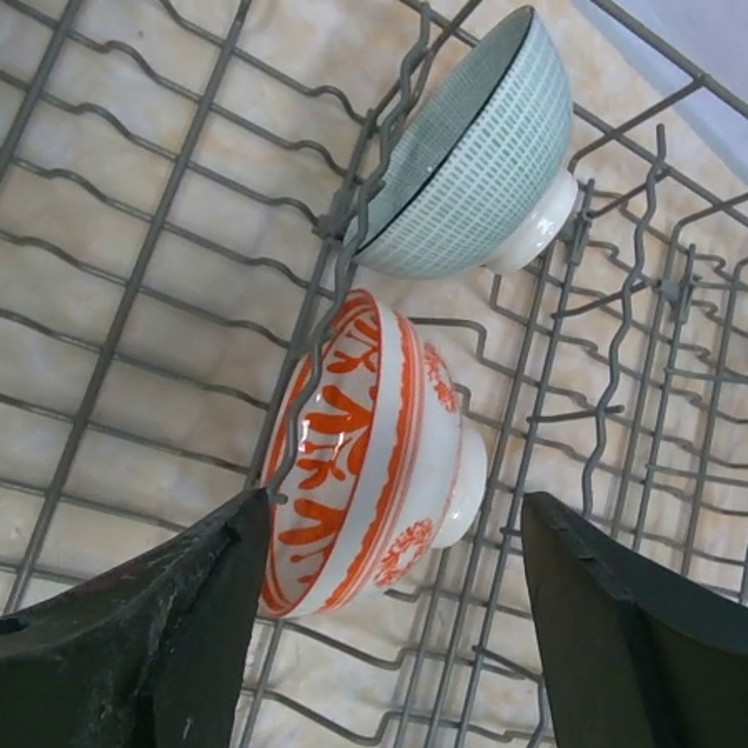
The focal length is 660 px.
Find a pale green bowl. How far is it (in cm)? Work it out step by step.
Pixel: (470, 159)
Opposite edges: (417, 276), (561, 60)
Apparent span = √((561 - 417)² + (276 - 60)²) = 260 px
Actual span ≈ 8.7 cm
Depth = focal length · actual span / apparent span = 660 · 8.7 / 260 = 22.1 cm
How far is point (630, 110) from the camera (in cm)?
39.1
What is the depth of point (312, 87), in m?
0.30
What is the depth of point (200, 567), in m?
0.10
